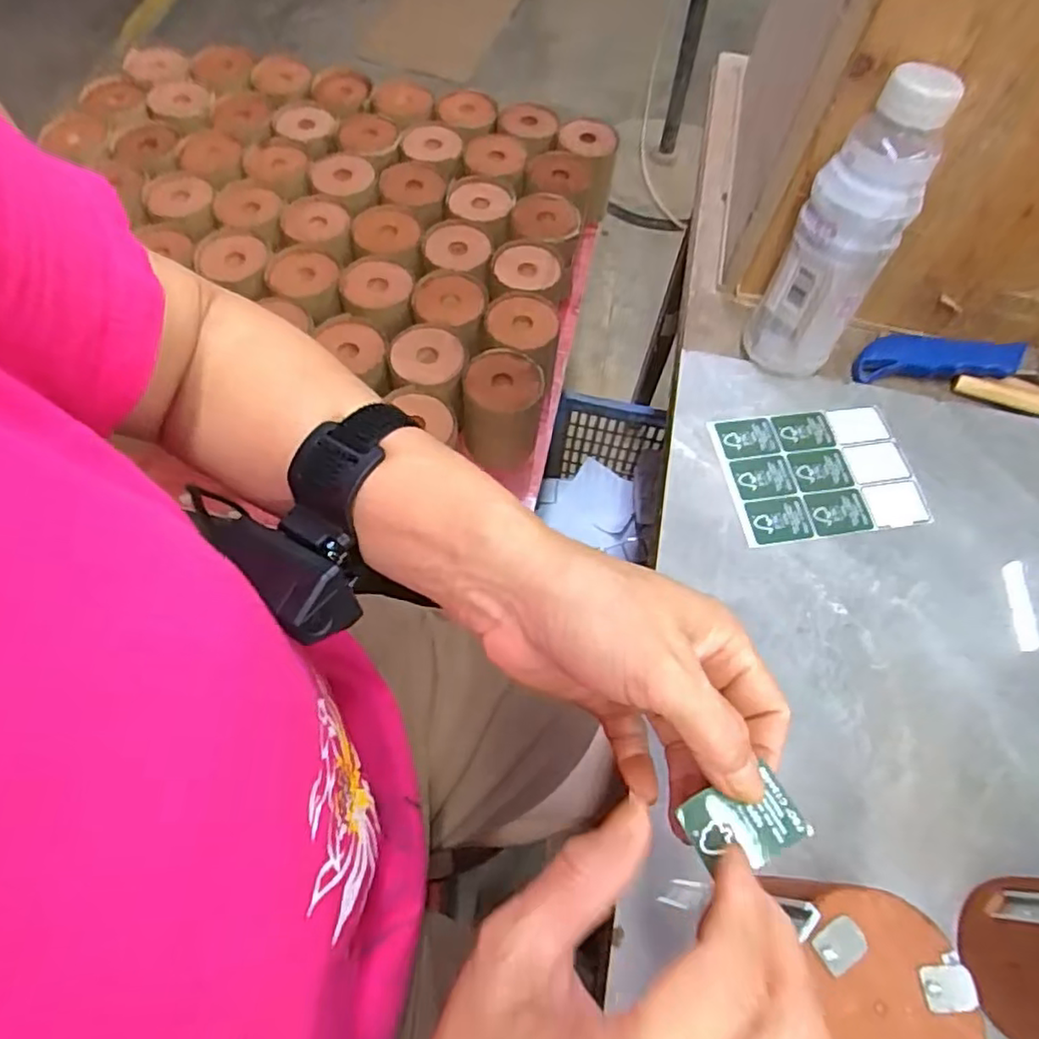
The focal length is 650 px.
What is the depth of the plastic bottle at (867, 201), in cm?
43.5
